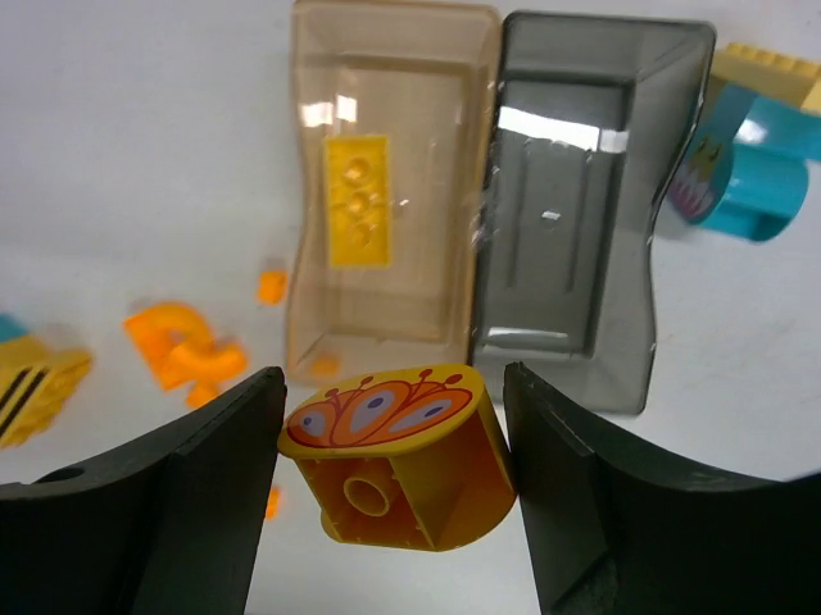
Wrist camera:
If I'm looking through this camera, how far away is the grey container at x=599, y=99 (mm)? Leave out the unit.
253
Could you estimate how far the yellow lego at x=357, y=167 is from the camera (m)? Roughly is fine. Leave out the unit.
0.24
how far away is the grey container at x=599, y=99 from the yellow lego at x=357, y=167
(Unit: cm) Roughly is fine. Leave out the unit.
13
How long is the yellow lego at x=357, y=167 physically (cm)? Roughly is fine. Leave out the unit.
6
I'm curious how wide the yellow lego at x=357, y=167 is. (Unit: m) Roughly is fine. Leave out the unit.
0.03
